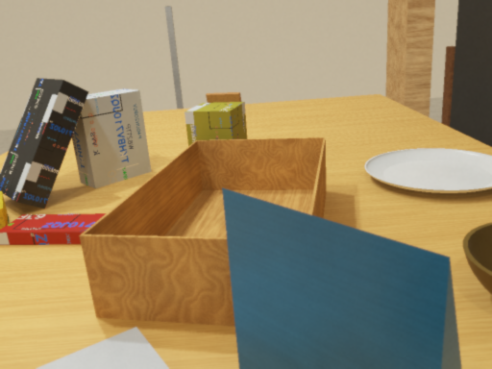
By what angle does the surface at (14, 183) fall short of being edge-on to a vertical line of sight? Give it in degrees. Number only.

33

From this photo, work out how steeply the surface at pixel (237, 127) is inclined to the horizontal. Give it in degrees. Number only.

90

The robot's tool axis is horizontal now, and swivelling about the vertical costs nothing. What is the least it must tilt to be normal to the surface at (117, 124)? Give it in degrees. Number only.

0

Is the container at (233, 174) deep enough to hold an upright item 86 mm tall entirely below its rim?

no

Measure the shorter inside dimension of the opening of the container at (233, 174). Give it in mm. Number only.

136

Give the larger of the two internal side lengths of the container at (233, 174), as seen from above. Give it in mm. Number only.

239

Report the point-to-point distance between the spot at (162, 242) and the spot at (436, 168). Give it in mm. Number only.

377

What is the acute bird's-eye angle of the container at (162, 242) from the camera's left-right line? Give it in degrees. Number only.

79

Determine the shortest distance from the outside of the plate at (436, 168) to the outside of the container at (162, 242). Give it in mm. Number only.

50

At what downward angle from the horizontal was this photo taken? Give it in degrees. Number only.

19

